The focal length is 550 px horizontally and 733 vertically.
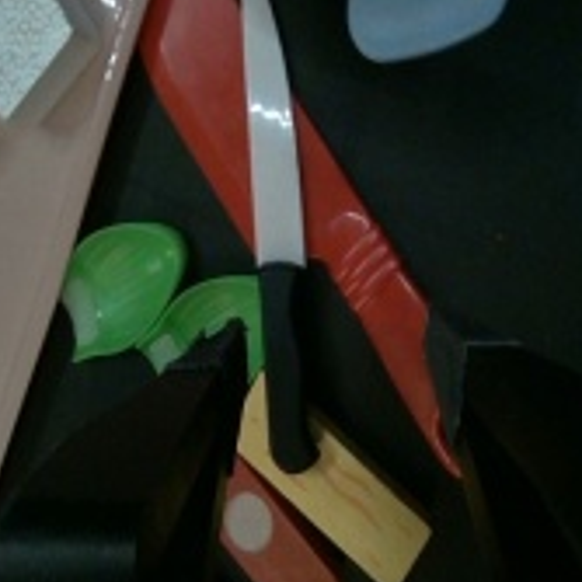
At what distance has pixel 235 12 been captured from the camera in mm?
226

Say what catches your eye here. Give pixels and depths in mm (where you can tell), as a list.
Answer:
- red strip (346,266)
- knife (277,196): 229 mm

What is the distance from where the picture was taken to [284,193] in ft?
0.749

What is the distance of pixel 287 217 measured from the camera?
0.229 metres

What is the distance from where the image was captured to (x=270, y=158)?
0.227 meters

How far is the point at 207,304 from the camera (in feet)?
0.796
